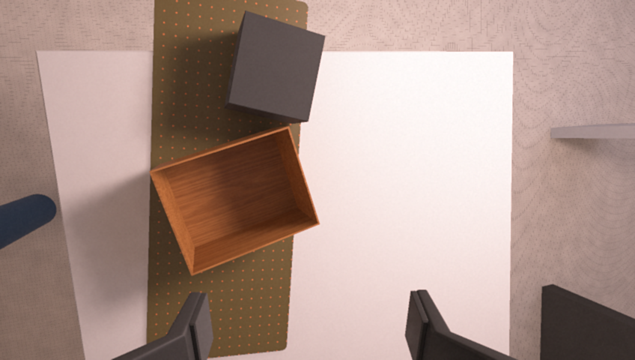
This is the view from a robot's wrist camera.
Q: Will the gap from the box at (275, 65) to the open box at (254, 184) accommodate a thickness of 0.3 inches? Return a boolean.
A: True
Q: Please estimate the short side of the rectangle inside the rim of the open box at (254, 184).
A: 4.9 inches.
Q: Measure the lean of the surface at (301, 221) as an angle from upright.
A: 0 deg.
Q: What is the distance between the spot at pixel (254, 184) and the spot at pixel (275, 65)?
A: 7.0 inches.
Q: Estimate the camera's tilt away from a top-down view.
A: 18 deg.
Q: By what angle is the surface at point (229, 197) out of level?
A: 0 deg.
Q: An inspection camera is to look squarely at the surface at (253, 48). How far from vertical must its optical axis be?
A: 0 deg.
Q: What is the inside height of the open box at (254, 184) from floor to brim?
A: 4.1 inches.
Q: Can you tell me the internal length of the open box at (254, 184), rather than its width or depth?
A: 6.2 inches.
